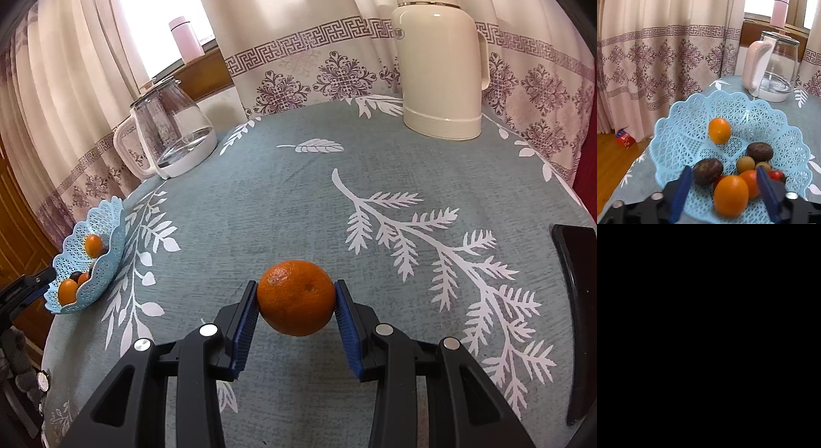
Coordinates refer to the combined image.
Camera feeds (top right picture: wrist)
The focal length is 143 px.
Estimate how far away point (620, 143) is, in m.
1.045
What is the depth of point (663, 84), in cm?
68.3
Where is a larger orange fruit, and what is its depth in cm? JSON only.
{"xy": [731, 195], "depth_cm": 12.8}
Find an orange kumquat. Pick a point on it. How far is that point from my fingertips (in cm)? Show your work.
Where the fingertips would meet: at (722, 170), depth ≈ 13.1 cm
Orange kumquat: at (720, 130), depth ≈ 21.2 cm
Ahead = object depth − fingertip depth = 21.2 − 13.1 = 8.1 cm
Right of the fingertips ≈ -0.5 cm
Down from the fingertips ≈ -3.8 cm
Distance = √(ahead² + right² + down²) = √(8.1² + (-0.5)² + (-3.8)²) = 9.0 cm
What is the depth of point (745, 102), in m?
0.250
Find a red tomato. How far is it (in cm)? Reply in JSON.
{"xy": [777, 175], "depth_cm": 16.1}
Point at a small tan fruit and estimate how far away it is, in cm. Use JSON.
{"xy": [745, 164], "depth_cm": 18.8}
